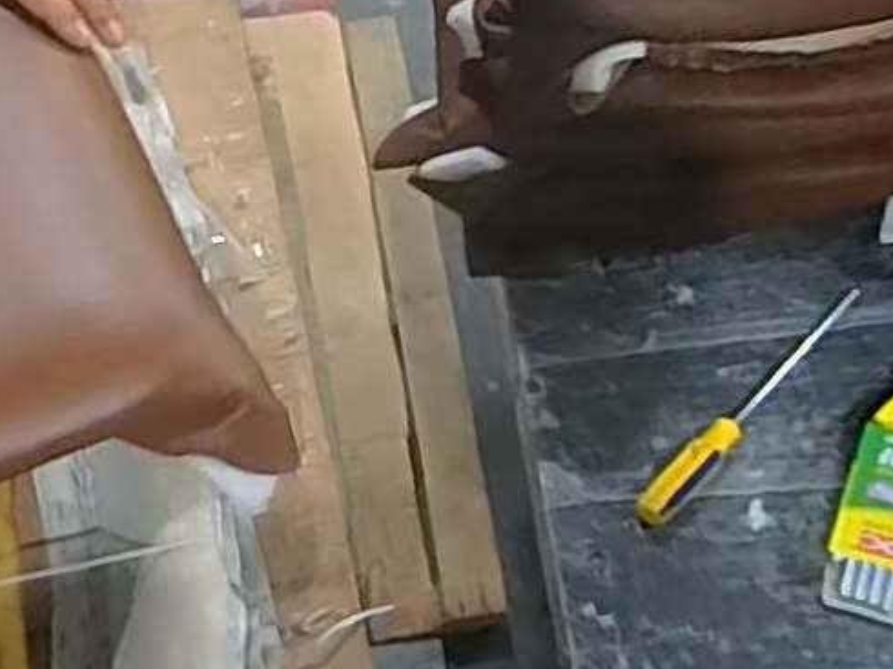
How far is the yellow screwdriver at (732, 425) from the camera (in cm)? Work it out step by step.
Edges: (636, 517), (860, 293)
Real size parallel to the image plane ≈ 27.3 cm
Size in pixels = √((860 - 636)² + (517 - 293)²) = 317 px
Focal length ≈ 1210 px
Distance = focal length · real size / size in pixels = 1210 · 27.3 / 317 = 104.2 cm
